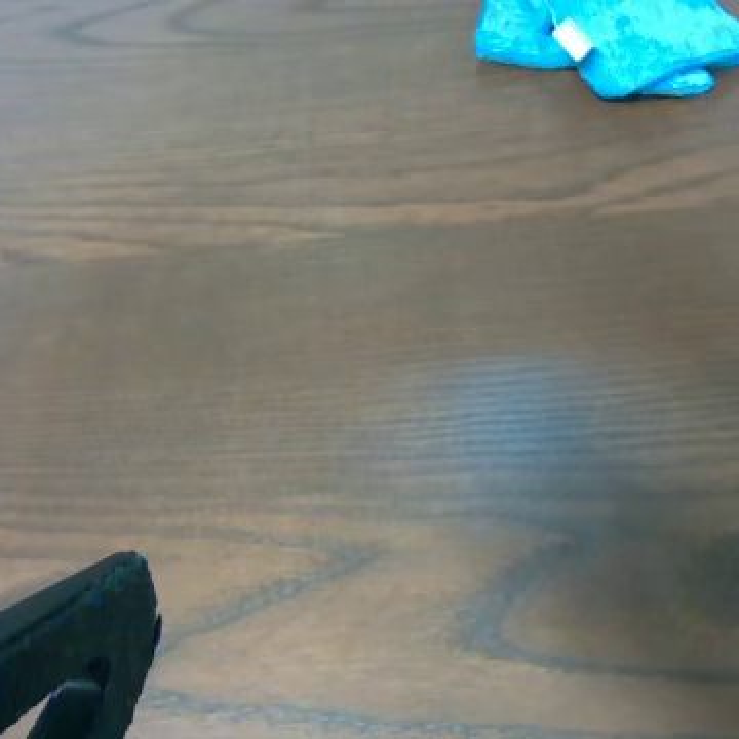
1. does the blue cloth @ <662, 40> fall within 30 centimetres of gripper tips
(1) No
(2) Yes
1
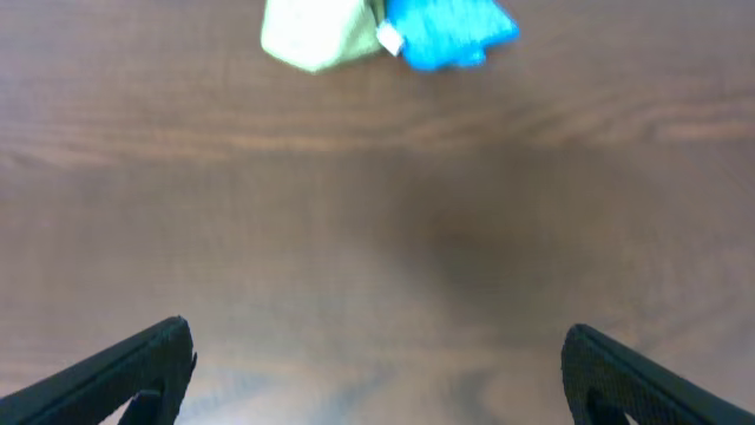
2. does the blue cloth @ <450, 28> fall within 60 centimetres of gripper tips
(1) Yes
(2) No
1
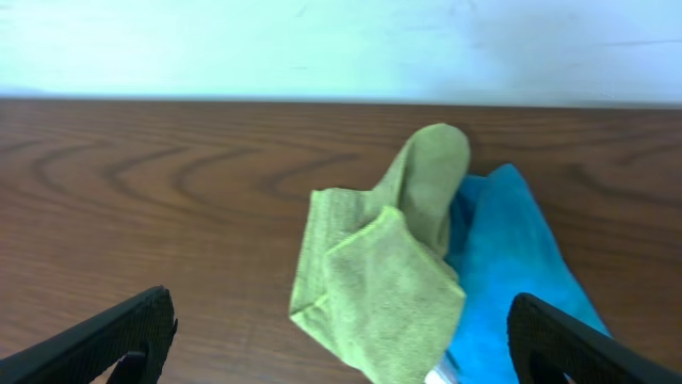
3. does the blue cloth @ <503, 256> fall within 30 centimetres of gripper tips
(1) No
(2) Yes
2
